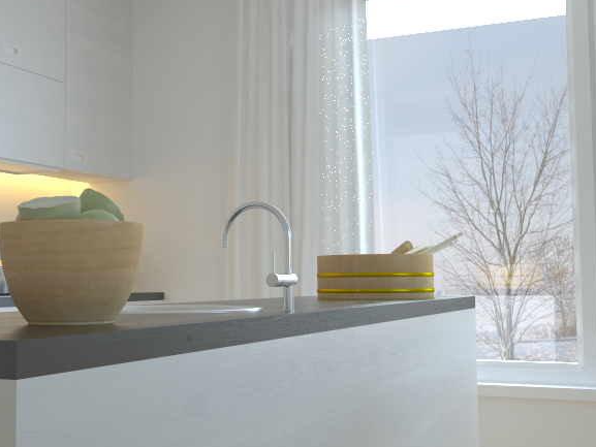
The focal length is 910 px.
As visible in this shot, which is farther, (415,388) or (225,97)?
(225,97)

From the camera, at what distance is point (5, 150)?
12.8 feet

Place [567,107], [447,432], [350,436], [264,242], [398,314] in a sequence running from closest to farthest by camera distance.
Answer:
[350,436]
[398,314]
[447,432]
[567,107]
[264,242]

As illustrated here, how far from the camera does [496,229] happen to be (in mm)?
4242

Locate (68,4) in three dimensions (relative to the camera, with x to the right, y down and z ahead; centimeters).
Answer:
(-112, -107, 438)

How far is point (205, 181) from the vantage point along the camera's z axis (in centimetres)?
470

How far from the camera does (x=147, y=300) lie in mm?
4596

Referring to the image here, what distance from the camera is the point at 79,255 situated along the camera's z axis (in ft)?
3.92

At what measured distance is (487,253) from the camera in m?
4.25

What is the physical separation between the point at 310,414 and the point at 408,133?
2.89 meters

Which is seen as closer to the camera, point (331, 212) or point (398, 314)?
point (398, 314)

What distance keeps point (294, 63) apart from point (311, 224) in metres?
0.79

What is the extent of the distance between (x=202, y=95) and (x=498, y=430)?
86.0 inches

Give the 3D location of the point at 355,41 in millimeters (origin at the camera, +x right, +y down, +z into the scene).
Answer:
(273, -865, 4376)

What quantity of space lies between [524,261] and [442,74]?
0.95 m

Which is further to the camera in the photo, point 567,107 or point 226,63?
point 226,63

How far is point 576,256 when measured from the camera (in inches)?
161

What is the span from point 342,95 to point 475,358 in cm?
170

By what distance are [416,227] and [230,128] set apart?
1.05m

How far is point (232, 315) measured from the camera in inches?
61.2

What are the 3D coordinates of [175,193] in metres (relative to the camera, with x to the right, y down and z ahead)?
(-0.65, -0.16, 4.76)

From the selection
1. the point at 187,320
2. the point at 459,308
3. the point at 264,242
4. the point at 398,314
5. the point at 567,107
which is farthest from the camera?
the point at 264,242

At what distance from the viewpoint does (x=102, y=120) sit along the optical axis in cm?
463
